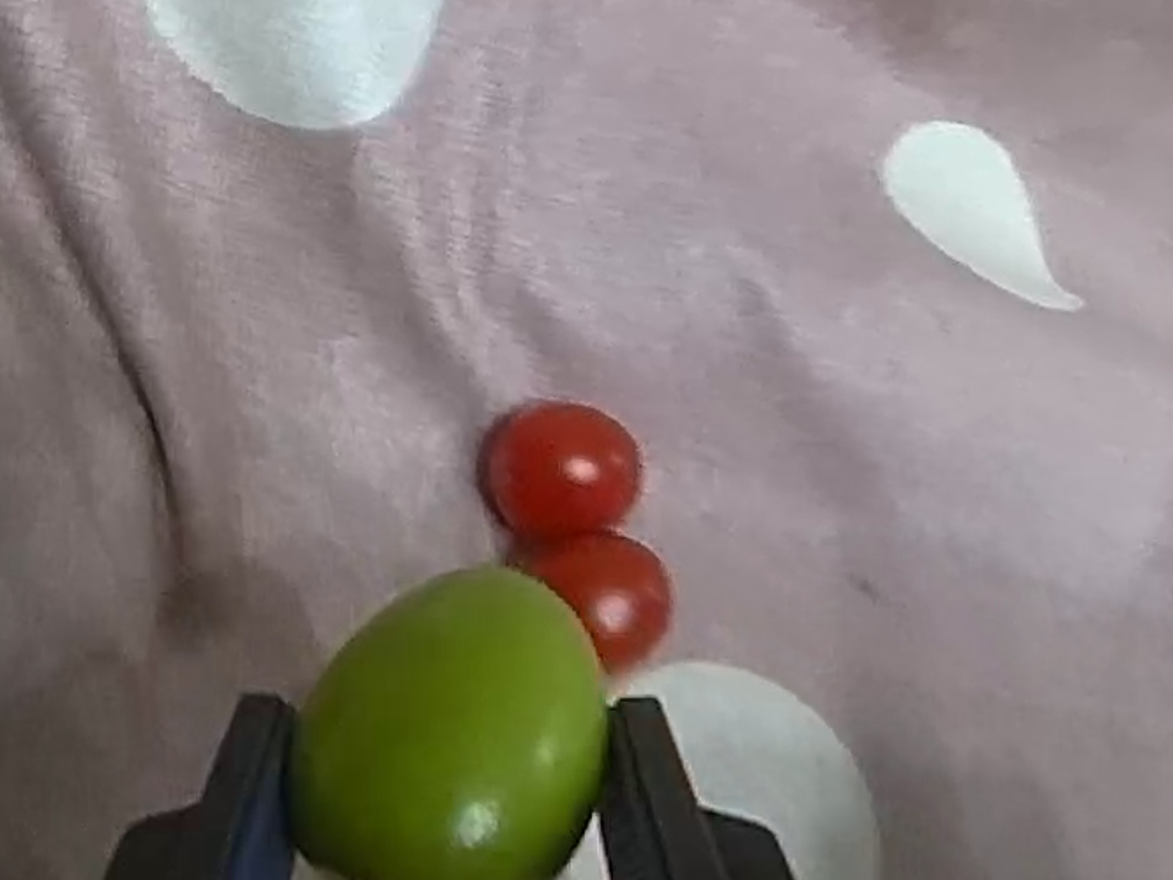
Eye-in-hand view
| the small red tomato at pixel 560,463 - width | 1.2in. |
| farther object (the small red tomato at pixel 560,463 | the green fruit at pixel 453,735) | The small red tomato. |
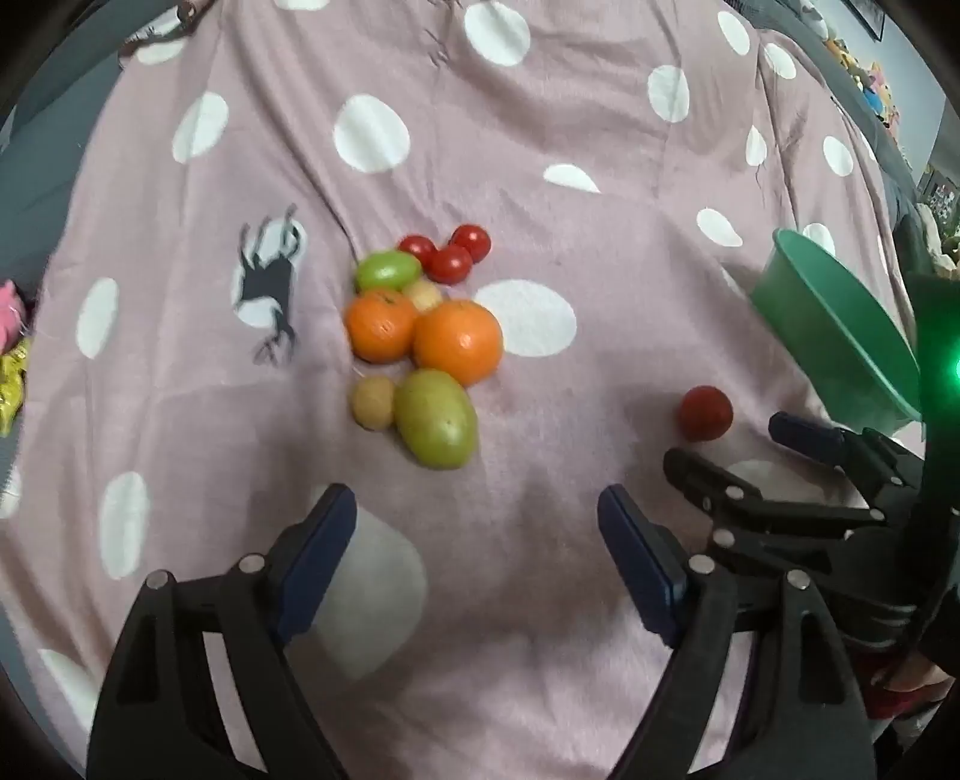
| the green fruit at pixel 435,415 - width | 1.5in. |
| farther object (the red fruit at pixel 471,236 | the yellow fruit at pixel 371,399) | The red fruit. |
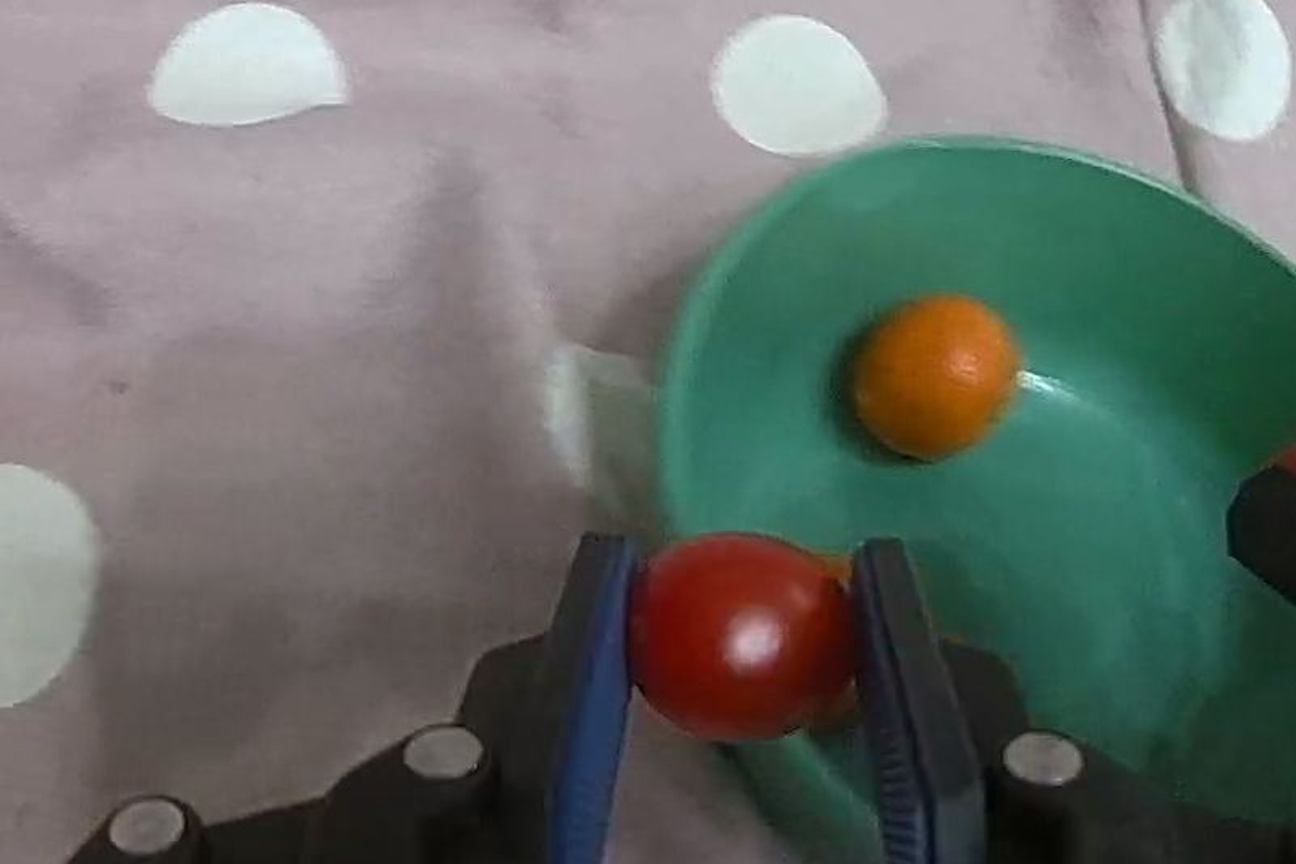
| the yellow fruit at pixel 934,376 - width | 1.8in. |
| farther object (the yellow fruit at pixel 934,376 | the red fruit at pixel 736,631) | The yellow fruit. |
